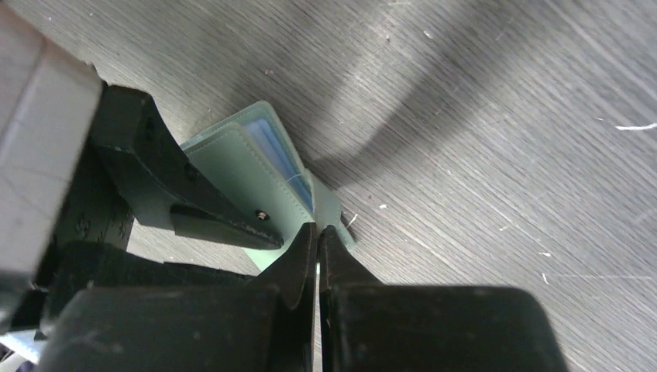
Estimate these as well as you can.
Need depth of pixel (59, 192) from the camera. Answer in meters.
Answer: 0.084
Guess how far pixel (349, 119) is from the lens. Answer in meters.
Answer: 0.166
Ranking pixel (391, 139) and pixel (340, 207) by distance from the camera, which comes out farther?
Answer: pixel (340, 207)
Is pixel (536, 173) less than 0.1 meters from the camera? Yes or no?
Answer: No.
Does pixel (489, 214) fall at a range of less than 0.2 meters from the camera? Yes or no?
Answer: Yes.
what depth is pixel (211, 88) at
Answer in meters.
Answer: 0.182
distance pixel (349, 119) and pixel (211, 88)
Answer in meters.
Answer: 0.078
